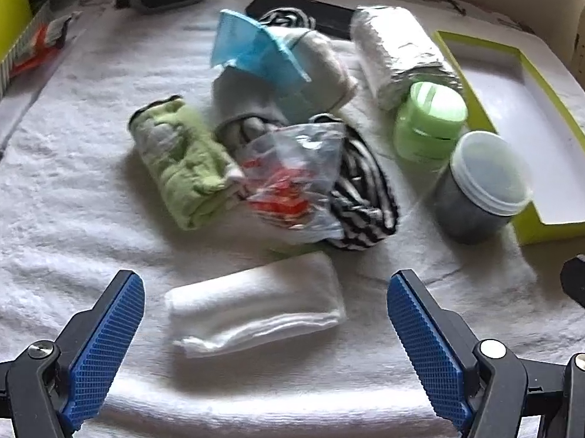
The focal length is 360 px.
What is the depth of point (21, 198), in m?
0.257
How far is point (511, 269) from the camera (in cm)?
23.0
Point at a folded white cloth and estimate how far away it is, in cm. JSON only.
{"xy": [256, 310], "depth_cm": 19.5}
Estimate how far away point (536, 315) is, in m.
0.204
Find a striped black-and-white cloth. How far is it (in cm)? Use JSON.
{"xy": [362, 189], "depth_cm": 23.3}
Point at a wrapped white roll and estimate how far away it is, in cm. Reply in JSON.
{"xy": [400, 51], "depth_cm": 29.6}
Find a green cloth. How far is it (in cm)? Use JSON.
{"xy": [182, 159], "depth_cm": 25.1}
